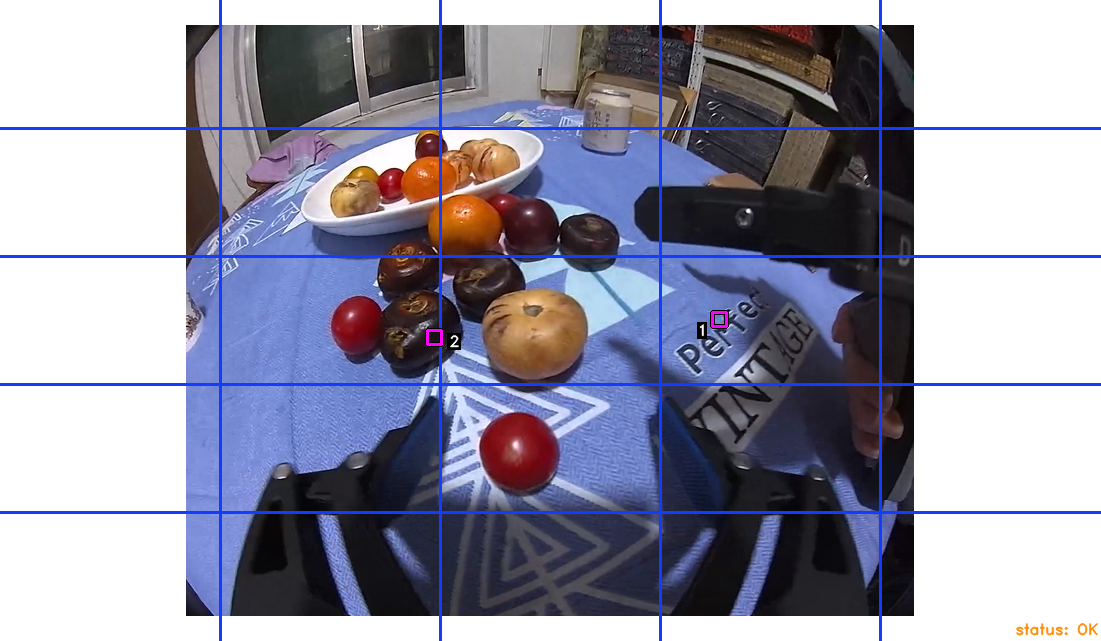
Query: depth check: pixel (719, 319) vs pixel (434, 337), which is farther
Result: Pixel (719, 319)
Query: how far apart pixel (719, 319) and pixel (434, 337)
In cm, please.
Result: About 16.4 cm
